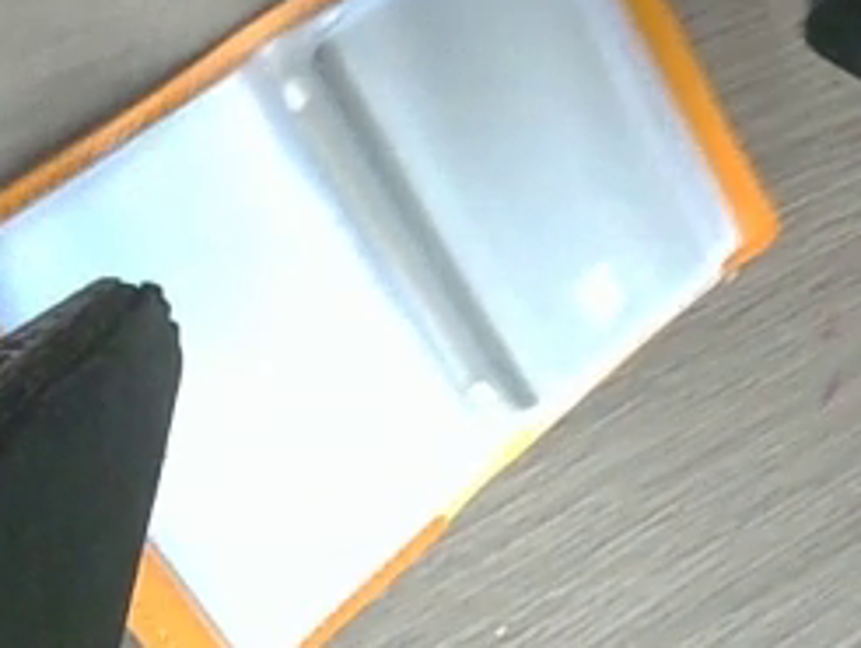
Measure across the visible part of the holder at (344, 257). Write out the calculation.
True size: about 10.1 cm
Edge pixels: (217, 45), (496, 470)
Size in the image = sqrt((496 - 217)^2 + (470 - 45)^2) = 508 px
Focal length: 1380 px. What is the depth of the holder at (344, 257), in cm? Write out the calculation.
Distance from the camera = focal length * true size / size in the image = 1380 * 10.1 / 508 = 27.4 cm
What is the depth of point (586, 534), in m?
0.30
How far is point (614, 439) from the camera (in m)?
0.30
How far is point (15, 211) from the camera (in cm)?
22.9
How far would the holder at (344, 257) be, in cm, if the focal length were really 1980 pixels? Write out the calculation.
Distance from the camera = focal length * true size / size in the image = 1980 * 10.1 / 508 = 39.4 cm
